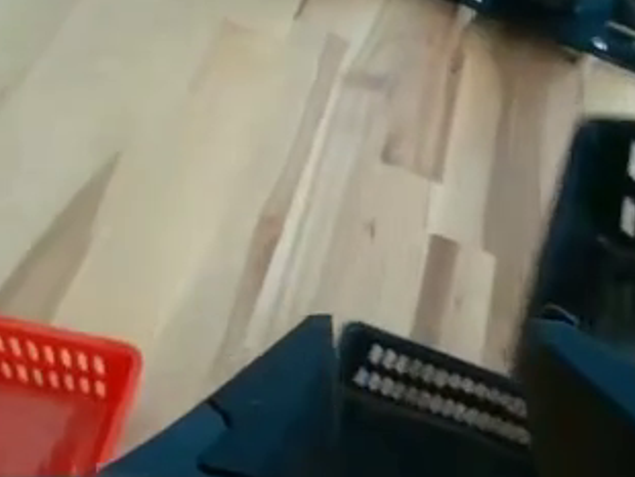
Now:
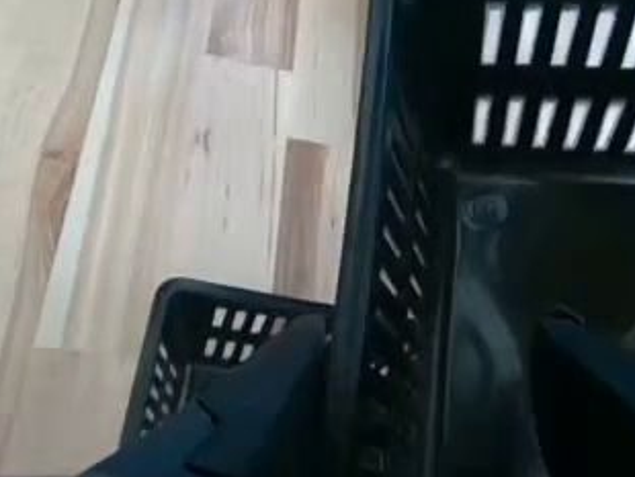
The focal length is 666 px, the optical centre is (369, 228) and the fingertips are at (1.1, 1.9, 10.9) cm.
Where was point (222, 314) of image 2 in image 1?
[378, 352]
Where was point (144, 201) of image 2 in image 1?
[323, 266]
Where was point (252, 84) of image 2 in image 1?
[411, 189]
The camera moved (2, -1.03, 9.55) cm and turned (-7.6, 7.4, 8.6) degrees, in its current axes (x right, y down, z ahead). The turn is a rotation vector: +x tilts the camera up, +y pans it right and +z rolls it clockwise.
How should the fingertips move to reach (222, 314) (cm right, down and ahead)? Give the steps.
Same point in image 1: (378, 352)
Lens distortion: small
Without the rotation = (378, 352) rotated by (7.6, -7.4, -8.6) degrees = (304, 267)
Parallax in x = 304 - 222 = 82 px
Pixels from centre = 304 - 369 = -65 px
Depth = (focal length * move right - pixels from centre * move ahead) / parallax = (666 * 2 - (-65) * 9.55) / 82 = (1332 - (-620.75)) / 82 = 1952.75 / 82 = 23.8 cm
Right of the camera = (x - centre x) * depth / focal length = (222 - 369) * 23.8 / 666 = -5.3 cm
Down from the camera = (y - centre y) * depth / focal length = (314 - 228) * 23.8 / 666 = 3.1 cm
Offset = (right, down, depth) - fingertips = (-5.3, 3.1, 23.8) - (1.1, 1.9, 10.9) = (-6.4, 1.2, 12.9) cm
Between the fingers? no
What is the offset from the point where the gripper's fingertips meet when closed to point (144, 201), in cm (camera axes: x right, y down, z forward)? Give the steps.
Same point in image 1: (323, 266)
Lens distortion: small
Without the rotation = (323, 266) rotated by (7.6, -7.4, -8.6) degrees = (235, 191)
Parallax in x = 235 - 144 = 91 px
Pixels from centre = 235 - 369 = -134 px
Depth = (focal length * move right - pixels from centre * move ahead) / parallax = (666 * 2 - (-134) * 9.55) / 91 = (1332 - (-1279.7)) / 91 = 2611.7 / 91 = 28.7 cm
Right of the camera = (x - centre x) * depth / focal length = (144 - 369) * 28.7 / 666 = -9.7 cm
Down from the camera = (y - centre y) * depth / focal length = (201 - 228) * 28.7 / 666 = -1.2 cm
Offset = (right, down, depth) - fingertips = (-9.7, -1.2, 28.7) - (1.1, 1.9, 10.9) = (-10.8, -3.1, 17.8) cm
Between the fingers? no
